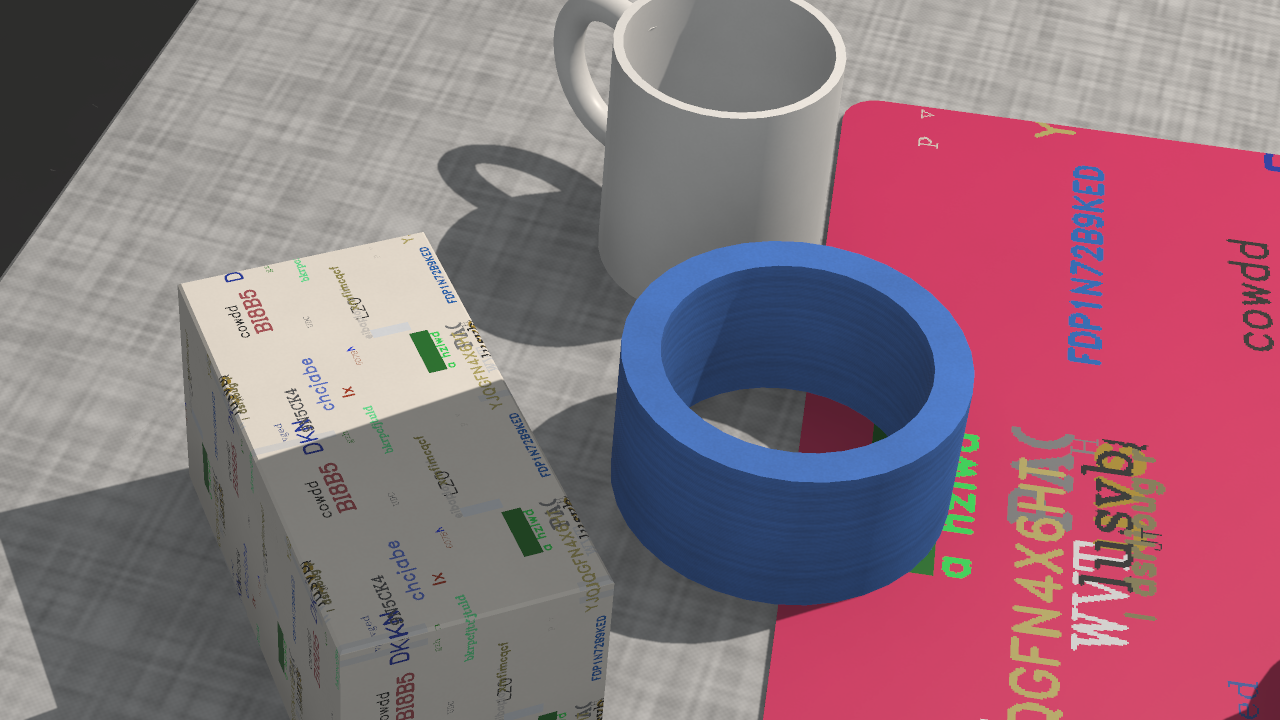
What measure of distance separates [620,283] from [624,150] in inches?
1.97

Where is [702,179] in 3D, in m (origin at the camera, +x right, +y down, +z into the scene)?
(0.018, -0.053, 0.804)

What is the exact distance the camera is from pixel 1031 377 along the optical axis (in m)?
0.828

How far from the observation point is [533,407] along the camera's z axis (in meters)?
0.808

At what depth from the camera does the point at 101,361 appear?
810 mm

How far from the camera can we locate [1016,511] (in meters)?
0.786

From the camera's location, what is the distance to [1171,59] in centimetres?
95.8

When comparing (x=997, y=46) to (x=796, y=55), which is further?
(x=997, y=46)

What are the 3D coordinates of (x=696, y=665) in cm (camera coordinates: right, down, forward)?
(1.5, 8.2, 73.9)

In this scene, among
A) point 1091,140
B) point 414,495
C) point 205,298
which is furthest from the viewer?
point 1091,140

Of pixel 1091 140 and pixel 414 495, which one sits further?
pixel 1091 140

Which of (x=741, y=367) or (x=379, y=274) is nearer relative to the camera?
(x=379, y=274)

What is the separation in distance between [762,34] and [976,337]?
114 mm

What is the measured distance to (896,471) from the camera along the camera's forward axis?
728 mm

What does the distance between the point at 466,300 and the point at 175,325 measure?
0.088 metres

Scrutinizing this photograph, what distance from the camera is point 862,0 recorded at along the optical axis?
97.1cm

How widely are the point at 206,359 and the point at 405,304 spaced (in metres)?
0.054

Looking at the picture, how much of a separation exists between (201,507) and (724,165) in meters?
0.180

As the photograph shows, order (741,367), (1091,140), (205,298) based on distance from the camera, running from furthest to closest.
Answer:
(1091,140) → (741,367) → (205,298)

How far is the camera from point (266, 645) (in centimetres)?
72.3

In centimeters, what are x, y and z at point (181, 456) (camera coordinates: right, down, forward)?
(-13.1, 2.8, 78.3)

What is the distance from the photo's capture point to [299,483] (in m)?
0.677

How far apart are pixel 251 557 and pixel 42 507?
8.3 centimetres
